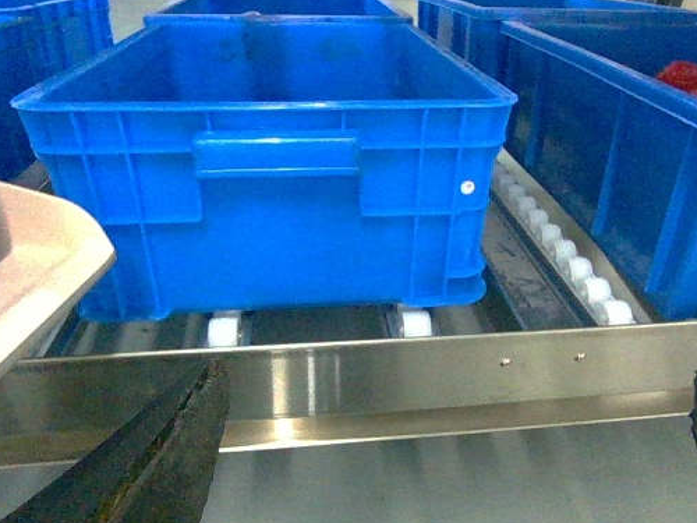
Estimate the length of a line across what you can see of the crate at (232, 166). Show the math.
Real span ≈ 29.0 cm
Edge pixels: (51, 175), (496, 154)
Apparent span = sqrt((496 - 51)^2 + (175 - 154)^2) = 445 px
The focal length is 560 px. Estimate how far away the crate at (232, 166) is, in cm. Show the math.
Depth = focal length * real span / apparent span = 560 * 29.0 / 445 = 36.5 cm
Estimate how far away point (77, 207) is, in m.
0.331
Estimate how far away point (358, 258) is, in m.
0.409
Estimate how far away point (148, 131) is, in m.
0.345
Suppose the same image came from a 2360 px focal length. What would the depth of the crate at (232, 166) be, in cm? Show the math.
Depth = focal length * real span / apparent span = 2360 * 29.0 / 445 = 153.8 cm
